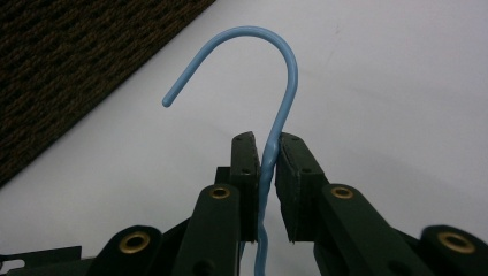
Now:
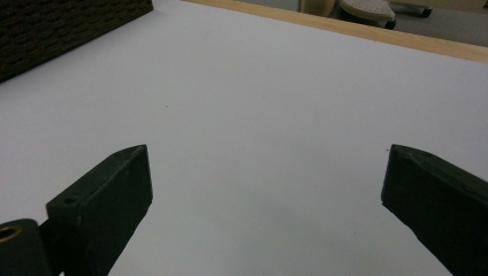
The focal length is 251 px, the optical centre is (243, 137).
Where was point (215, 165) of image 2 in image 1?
out of view
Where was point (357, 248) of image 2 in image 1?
out of view
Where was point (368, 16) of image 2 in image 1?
out of view
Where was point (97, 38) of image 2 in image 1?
[153, 57]
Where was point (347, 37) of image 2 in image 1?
out of view
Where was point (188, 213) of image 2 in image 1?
out of view
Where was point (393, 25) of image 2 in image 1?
out of view
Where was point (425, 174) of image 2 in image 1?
on the gripper
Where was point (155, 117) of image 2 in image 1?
out of view
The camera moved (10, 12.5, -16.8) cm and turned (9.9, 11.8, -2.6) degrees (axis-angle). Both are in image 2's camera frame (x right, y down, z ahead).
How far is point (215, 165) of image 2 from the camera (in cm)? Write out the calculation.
Same point in image 1: out of view, so can't triangulate
Estimated depth ≈ 23.5 cm
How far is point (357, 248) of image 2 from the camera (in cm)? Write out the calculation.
Same point in image 1: out of view, so can't triangulate
Estimated depth ≈ 17.7 cm
